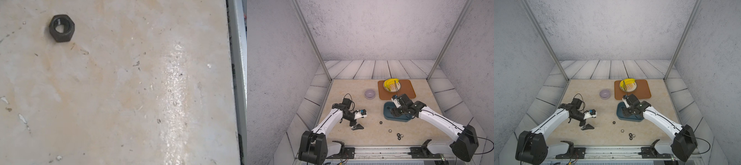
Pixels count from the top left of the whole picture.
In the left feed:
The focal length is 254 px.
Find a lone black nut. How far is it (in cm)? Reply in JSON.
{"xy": [62, 30], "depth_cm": 23.2}
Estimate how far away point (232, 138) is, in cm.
22.5
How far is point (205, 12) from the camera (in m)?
0.262
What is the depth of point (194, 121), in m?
0.225
